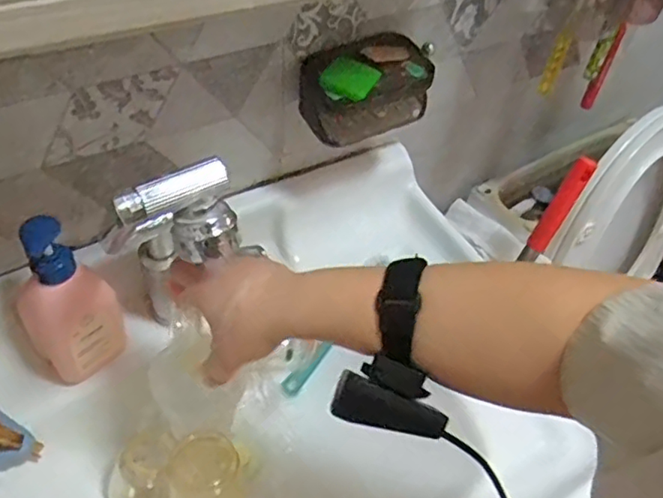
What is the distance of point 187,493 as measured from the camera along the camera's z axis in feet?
1.834

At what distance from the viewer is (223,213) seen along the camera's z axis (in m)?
0.429

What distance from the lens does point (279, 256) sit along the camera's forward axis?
75.2cm

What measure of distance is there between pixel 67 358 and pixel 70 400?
0.245ft

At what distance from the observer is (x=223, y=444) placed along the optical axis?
1.920ft

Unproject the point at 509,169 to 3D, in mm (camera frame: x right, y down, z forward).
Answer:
(291, -129, 973)

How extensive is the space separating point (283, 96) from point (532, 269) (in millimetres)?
384

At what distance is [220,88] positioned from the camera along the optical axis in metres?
0.601

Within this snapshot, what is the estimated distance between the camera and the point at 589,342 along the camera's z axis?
0.306m

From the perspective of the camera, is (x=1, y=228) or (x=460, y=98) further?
(x=460, y=98)

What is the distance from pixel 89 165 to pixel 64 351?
18.5 centimetres

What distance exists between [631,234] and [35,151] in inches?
34.11

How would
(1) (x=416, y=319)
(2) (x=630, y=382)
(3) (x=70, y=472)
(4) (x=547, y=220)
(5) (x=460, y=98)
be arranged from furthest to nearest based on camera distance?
1. (5) (x=460, y=98)
2. (4) (x=547, y=220)
3. (3) (x=70, y=472)
4. (1) (x=416, y=319)
5. (2) (x=630, y=382)

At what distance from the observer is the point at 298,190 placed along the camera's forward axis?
2.549 feet

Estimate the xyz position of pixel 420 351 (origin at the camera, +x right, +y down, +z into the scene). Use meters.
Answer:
(0.055, 0.064, 0.371)

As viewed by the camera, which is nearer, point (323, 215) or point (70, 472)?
point (70, 472)

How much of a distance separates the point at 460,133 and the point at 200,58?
1.498 feet

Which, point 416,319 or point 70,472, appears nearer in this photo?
point 416,319

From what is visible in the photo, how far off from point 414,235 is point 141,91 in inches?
15.01

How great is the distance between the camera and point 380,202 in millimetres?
793

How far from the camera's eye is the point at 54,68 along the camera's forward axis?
1.641 feet

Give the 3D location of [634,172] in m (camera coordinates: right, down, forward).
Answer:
(0.457, -0.115, 0.896)

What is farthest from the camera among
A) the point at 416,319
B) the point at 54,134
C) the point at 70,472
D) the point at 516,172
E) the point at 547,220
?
the point at 516,172
